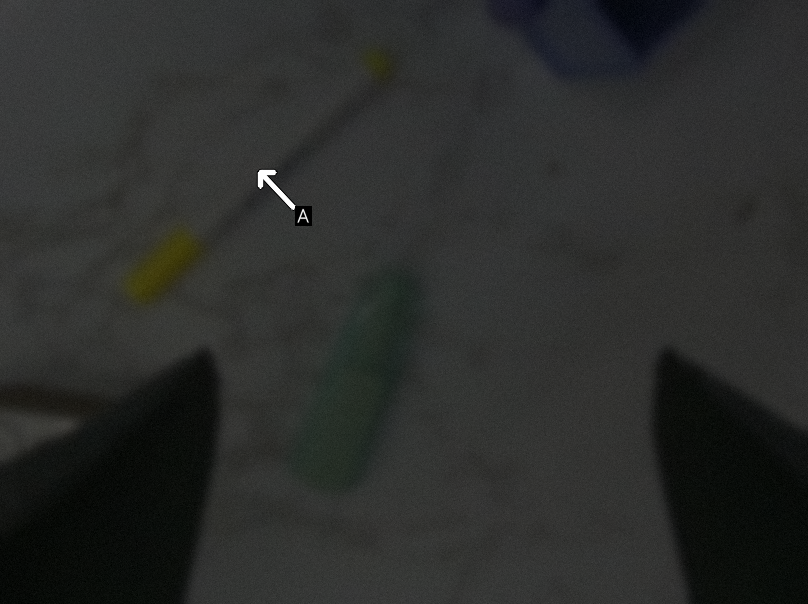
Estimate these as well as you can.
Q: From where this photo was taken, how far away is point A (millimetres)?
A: About 319 mm.
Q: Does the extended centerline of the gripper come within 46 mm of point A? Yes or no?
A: No.
